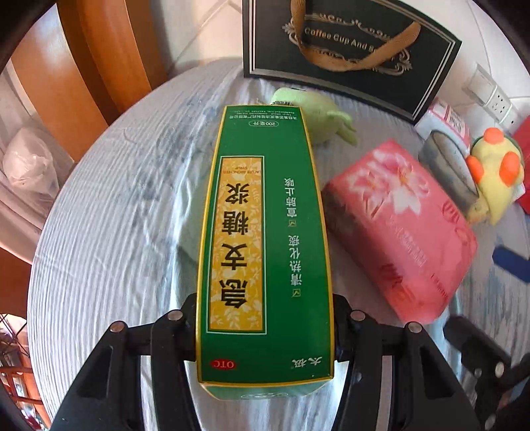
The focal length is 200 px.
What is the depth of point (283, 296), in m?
0.07
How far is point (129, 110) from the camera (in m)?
0.22
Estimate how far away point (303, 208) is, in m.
0.09
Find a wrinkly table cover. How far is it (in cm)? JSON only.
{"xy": [109, 232], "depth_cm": 14.6}
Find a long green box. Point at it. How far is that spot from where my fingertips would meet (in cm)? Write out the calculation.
Where the fingertips would meet: at (263, 278), depth ≈ 13.1 cm
Long green box: at (265, 239), depth ≈ 7.9 cm
Ahead = object depth − fingertip depth = 7.9 − 13.1 = -5.2 cm
Right of the fingertips ≈ 0.1 cm
Down from the fingertips ≈ -2.9 cm
Straight-line distance = √(ahead² + right² + down²) = √((-5.2)² + 0.1² + (-2.9)²) = 6.0 cm
